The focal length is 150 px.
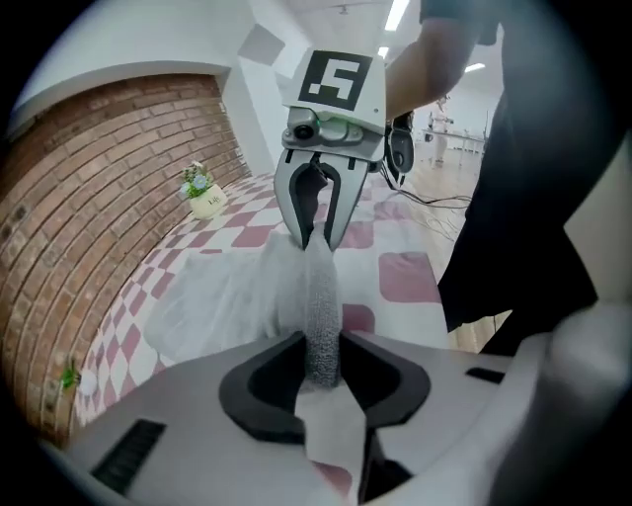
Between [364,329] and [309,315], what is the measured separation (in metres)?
0.05

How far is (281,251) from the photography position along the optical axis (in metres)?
0.19

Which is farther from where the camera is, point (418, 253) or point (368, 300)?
point (418, 253)

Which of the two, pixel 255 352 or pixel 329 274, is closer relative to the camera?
pixel 255 352

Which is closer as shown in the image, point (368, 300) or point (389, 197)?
point (368, 300)

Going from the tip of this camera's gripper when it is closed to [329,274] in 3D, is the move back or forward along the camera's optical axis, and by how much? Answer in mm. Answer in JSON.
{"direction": "forward", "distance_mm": 25}

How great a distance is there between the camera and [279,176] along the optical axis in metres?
0.15

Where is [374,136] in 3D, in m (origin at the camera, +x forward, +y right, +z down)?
(0.114, 0.052, -0.113)

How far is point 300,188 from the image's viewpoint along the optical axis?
6.47 inches

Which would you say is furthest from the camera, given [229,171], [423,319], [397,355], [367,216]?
[229,171]

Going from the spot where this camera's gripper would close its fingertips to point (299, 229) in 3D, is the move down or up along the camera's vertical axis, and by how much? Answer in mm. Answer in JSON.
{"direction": "up", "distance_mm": 82}

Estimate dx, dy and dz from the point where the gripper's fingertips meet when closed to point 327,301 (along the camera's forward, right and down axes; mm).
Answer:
(11, -1, -15)

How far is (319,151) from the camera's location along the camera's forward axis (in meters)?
0.13

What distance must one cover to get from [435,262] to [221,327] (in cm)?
130.5

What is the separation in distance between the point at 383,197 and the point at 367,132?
0.19m

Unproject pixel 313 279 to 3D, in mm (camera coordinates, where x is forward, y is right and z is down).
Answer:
(133, -5, 21)

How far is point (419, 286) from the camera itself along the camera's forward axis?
141 mm

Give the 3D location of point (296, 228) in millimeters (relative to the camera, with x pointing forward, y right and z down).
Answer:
(161, -25, -30)

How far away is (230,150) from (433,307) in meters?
1.12

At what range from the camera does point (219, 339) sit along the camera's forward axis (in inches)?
5.43

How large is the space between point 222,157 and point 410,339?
41.77 inches

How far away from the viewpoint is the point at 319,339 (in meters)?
0.11

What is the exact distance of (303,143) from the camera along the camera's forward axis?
5.03 inches

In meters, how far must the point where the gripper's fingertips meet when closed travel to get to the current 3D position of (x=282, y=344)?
0.04

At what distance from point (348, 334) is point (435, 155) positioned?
4.20 meters

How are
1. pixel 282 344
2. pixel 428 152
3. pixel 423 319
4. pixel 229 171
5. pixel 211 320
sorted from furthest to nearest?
pixel 428 152
pixel 229 171
pixel 211 320
pixel 423 319
pixel 282 344

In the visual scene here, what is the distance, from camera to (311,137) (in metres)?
0.12
